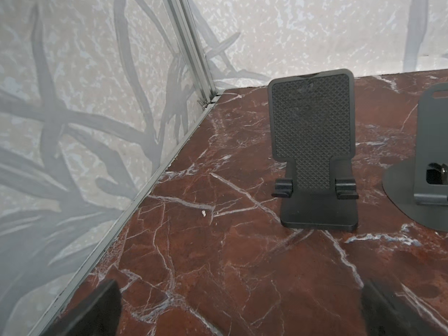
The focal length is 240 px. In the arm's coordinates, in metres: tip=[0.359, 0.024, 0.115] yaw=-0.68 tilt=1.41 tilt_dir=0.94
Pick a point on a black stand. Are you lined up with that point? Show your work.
Black stand: pixel (311, 101)
Where the gripper would land if lowered straight down: below the image
Gap right in the image ≈ 0.059 m
Gap up in the image ≈ 0.139 m
Image right, in the arm's axes = (cos(yaw), sin(yaw)) = (cos(-0.68), sin(-0.68)) = (0.778, -0.629)
Image up, in the arm's axes = (-sin(yaw), cos(yaw)) = (0.629, 0.778)
Move = gap right · image right + gap up · image up = 0.059 · (0.778, -0.629) + 0.139 · (0.629, 0.778) = (0.133, 0.071) m
New position = tip + move = (0.359, 0.024) + (0.133, 0.071) = (0.492, 0.095) m
Length of the move = √(0.133² + 0.071²) = 0.151 m
Lined up (within 0.02 m)? 0.151 ≥ 0.02, so no
